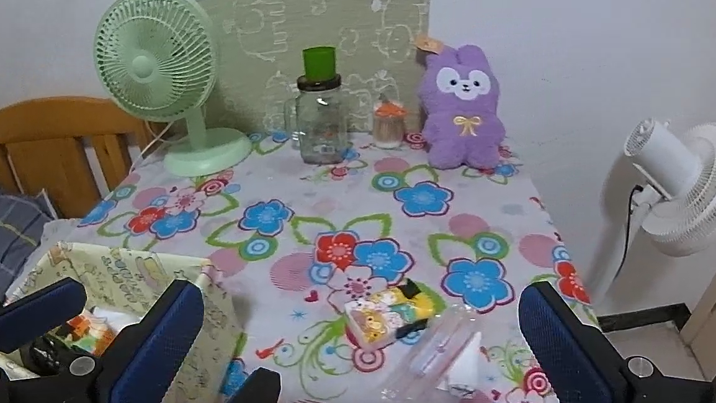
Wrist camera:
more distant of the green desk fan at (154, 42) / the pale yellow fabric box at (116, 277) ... green desk fan
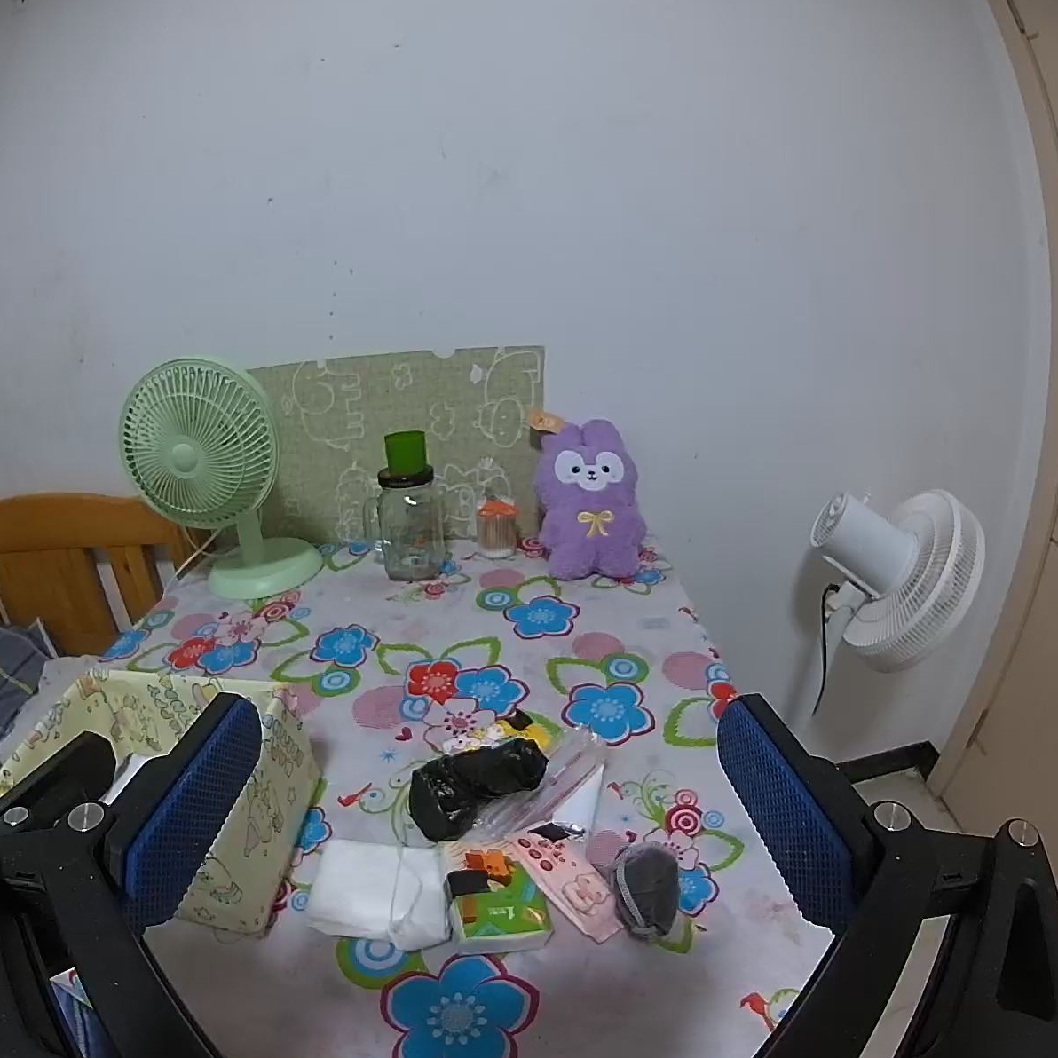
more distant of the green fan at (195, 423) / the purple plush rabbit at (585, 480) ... purple plush rabbit
